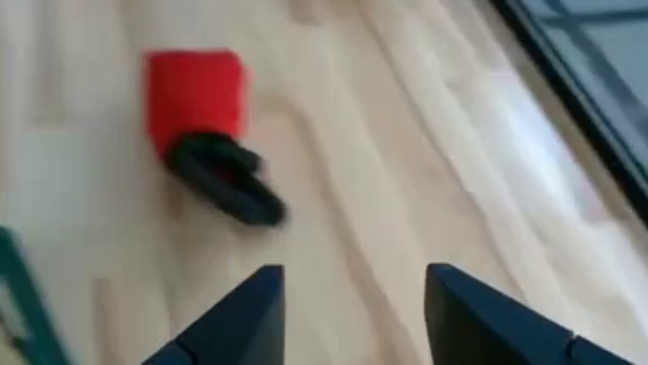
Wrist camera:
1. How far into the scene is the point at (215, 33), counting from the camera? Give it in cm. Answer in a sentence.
Relative to the camera, the point at (215, 33) sits at a depth of 50 cm.
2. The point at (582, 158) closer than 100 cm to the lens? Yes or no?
Yes
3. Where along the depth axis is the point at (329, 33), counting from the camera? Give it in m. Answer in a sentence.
From the viewpoint of this photo, the point at (329, 33) is 0.53 m away.
